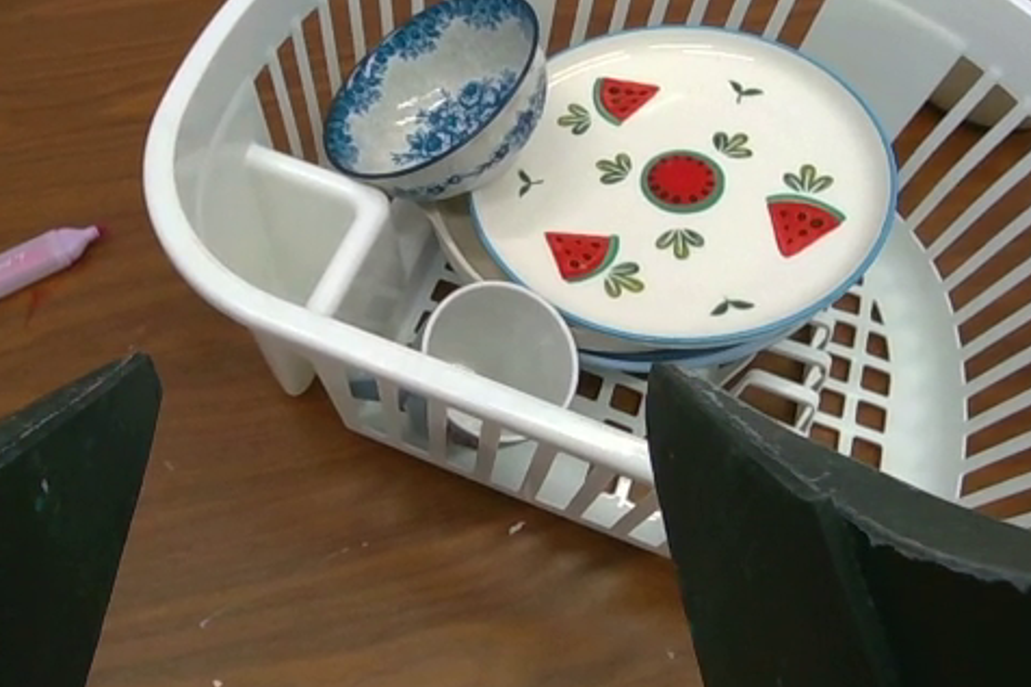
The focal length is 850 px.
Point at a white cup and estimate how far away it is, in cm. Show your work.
Pixel: (497, 330)
Edge pixels: (437, 306), (576, 361)
Size in the image = √((576 - 437)² + (361 - 306)²) = 149 px
Real size ≈ 6.4 cm
Depth = focal length · real size / size in the image = 850 · 6.4 / 149 = 36.5 cm
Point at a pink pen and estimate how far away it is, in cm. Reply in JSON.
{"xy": [53, 250], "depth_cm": 46.4}
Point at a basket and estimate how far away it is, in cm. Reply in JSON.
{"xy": [954, 373], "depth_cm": 43.6}
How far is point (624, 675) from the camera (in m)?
0.375
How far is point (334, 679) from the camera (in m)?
0.368
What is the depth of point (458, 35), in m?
0.437
